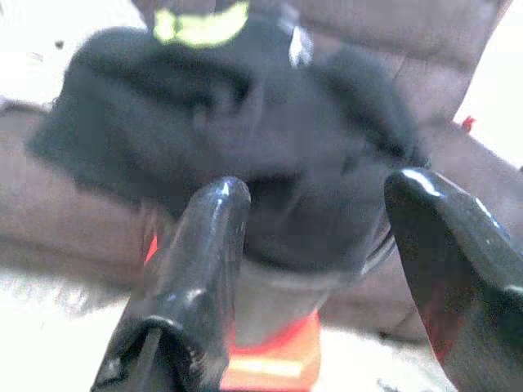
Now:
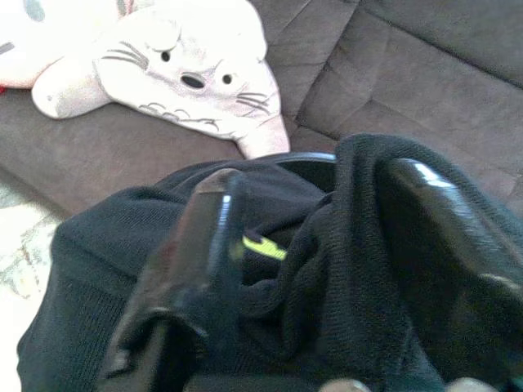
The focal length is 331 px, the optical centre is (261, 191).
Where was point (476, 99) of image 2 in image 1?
[329, 48]
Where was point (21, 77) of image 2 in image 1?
out of view
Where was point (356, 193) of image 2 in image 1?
moved
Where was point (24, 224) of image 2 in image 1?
out of view
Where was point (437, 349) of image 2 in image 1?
on the gripper
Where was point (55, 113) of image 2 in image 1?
out of view
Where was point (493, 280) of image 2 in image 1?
on the gripper
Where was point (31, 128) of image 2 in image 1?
out of view
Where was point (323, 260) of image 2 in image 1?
on the gripper
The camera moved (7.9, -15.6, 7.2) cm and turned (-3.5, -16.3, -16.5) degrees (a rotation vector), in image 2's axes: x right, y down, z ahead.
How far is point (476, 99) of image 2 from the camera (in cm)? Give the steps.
In image 1: (329, 48)
Lens distortion: small
With the camera's turn undone = (329, 48) rotated by (3.5, 16.3, 16.5) degrees = (489, 47)
Parallax in y = 47 - 99 = -52 px
Pixels from centre = 47 - 191 = -144 px
Depth = (focal length * move down - pixels from centre * move ahead) / parallax = (331 * (-15.6) - (-144) * 7.2) / (-52) = (-5163.6 - (-1036.8)) / (-52) = -4126.8 / (-52) = 79.4 cm
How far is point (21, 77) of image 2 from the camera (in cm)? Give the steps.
In image 1: out of view, so can't triangulate
Depth ~ 60.7 cm
